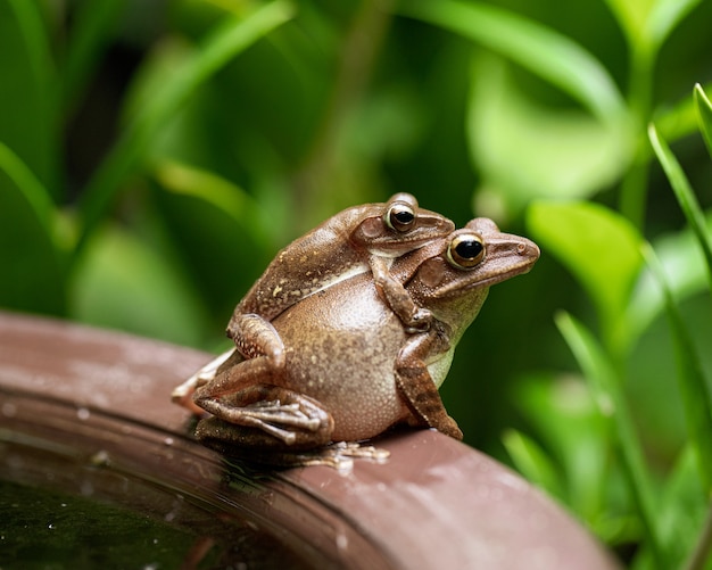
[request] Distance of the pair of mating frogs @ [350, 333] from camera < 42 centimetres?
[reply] Yes.
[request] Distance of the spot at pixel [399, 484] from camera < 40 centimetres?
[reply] Yes.
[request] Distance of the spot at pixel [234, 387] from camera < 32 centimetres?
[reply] Yes.
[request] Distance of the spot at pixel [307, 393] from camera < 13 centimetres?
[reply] No.
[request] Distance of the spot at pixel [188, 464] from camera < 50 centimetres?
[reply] Yes.
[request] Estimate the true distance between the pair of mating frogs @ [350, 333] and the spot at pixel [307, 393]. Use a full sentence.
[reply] From the pair of mating frogs @ [350, 333] to the spot at pixel [307, 393] it is 0.013 metres.
